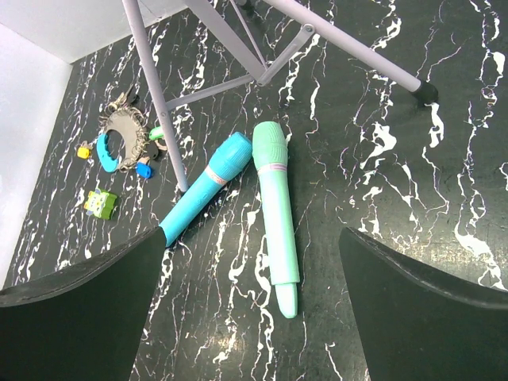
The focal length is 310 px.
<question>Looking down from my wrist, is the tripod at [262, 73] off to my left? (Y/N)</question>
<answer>N.</answer>
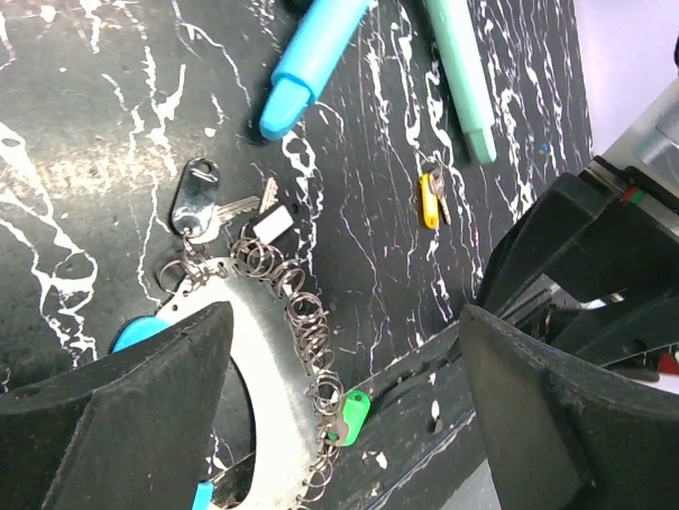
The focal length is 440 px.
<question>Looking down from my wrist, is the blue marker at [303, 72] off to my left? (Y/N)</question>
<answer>Y.</answer>
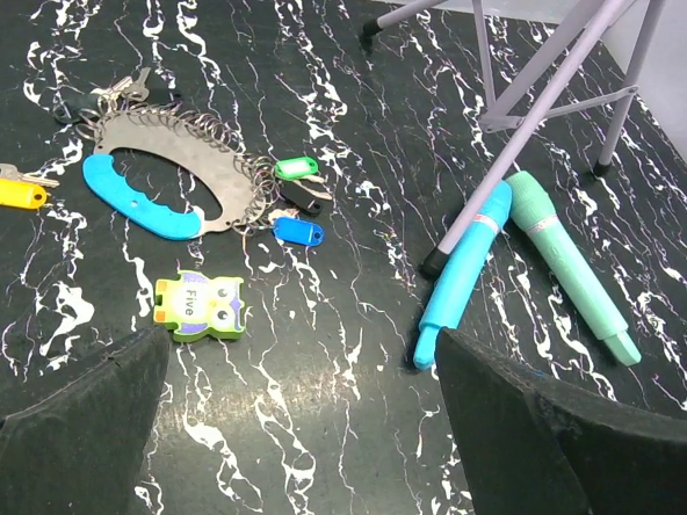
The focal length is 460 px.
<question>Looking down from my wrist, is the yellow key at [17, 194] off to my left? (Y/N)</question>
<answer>Y.</answer>
